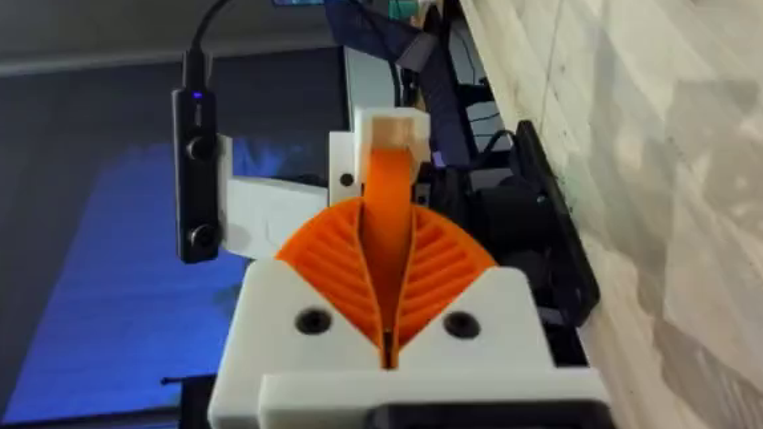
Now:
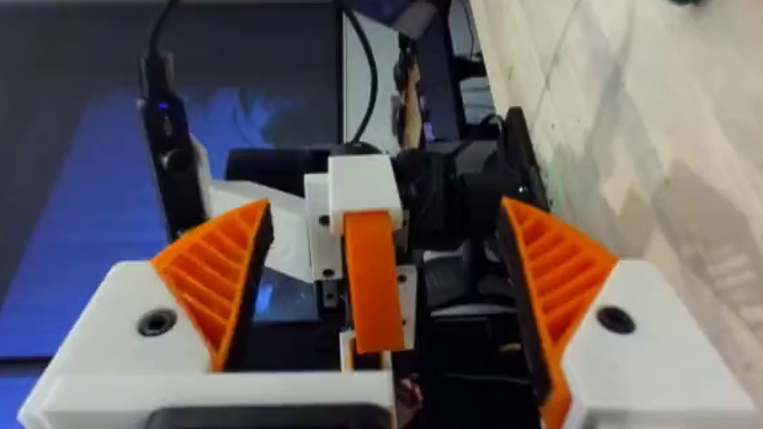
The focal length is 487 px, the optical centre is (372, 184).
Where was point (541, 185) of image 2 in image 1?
[559, 192]
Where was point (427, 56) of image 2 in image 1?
[431, 86]
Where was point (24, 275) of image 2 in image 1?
[44, 337]
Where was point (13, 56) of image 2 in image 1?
[30, 122]
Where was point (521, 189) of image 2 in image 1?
[539, 199]
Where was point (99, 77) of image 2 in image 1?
[112, 136]
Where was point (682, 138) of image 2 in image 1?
[697, 122]
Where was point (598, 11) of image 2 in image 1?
[599, 14]
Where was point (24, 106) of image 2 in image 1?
[41, 170]
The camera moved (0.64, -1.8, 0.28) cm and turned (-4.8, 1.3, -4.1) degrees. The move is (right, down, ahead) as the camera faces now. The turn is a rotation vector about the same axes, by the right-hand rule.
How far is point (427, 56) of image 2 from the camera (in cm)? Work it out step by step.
Match in image 1: (431, 86)
Lens distortion: small
With the camera's turn undone = (431, 86) rotated by (4.8, -1.3, 4.1) degrees = (429, 47)
Disparity in y = 47 − 56 = -9 px, too small to triangulate
Depth by eye ≈ 102.0 cm
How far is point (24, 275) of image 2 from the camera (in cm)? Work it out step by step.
Match in image 1: (44, 337)
Lens distortion: small
With the camera's turn undone = (44, 337) rotated by (4.8, -1.3, 4.1) degrees = (26, 271)
Disparity in y = 271 − 275 = -4 px, too small to triangulate
Depth by eye ≈ 275.5 cm
